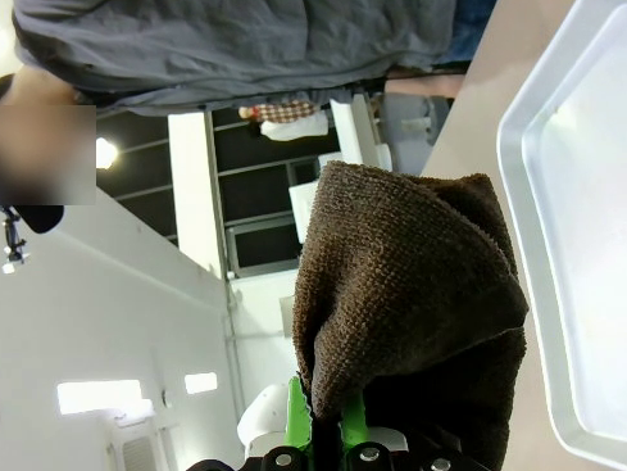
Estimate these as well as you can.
From where this photo was taken, how far away is the point at (231, 190)? Reply in plain English. Approximately 625.5 centimetres.
Answer this for the image: the point at (336, 361) closer to the camera than the point at (214, 18)? yes
So how far away from us is the point at (527, 21) in this picture? Reply in plain English. Somewhere near 41.0 centimetres.
Length of the straight line joining the point at (166, 143) and the point at (231, 190)? Reply in plain English. 110.2 centimetres
What's the difference between how far the point at (166, 143) is and how far the point at (362, 322) is from the camera? Reply in plain English. 589.6 centimetres.
